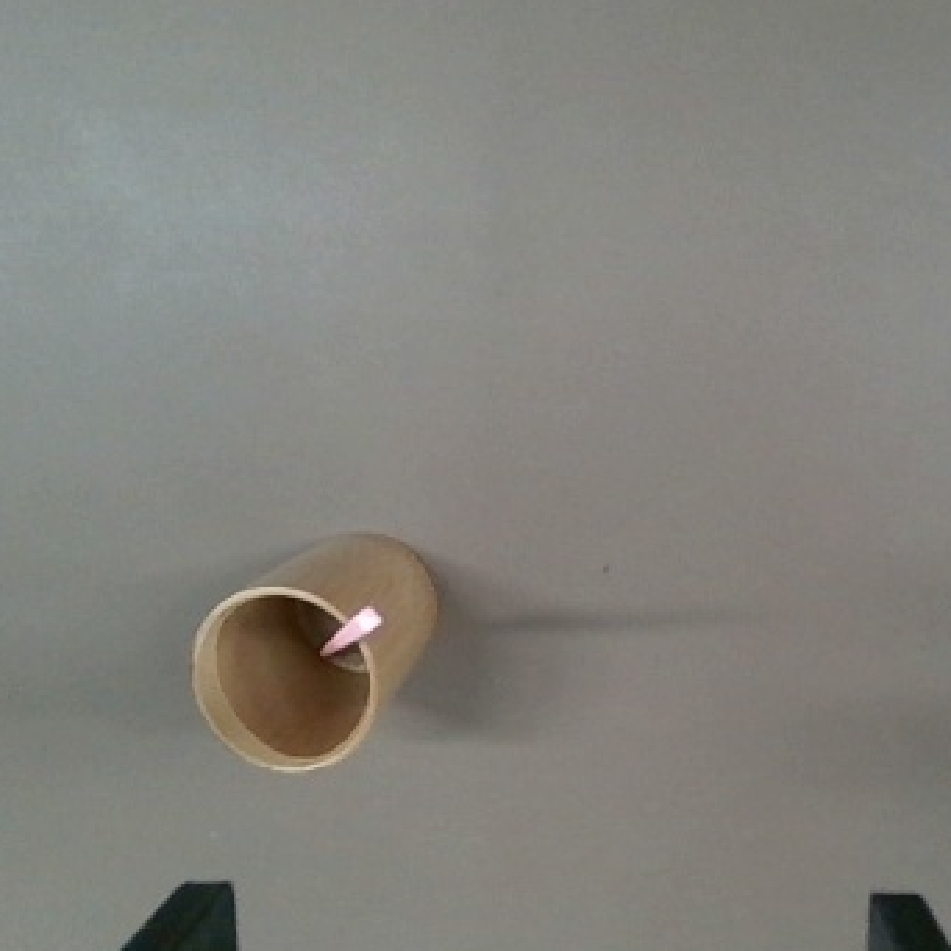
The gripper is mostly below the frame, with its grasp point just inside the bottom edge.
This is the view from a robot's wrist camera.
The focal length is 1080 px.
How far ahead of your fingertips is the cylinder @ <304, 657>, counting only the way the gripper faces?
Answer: 14.7 in
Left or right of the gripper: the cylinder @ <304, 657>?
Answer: Left
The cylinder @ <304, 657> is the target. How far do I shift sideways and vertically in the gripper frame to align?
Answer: 5.9 in left and 2.0 in down
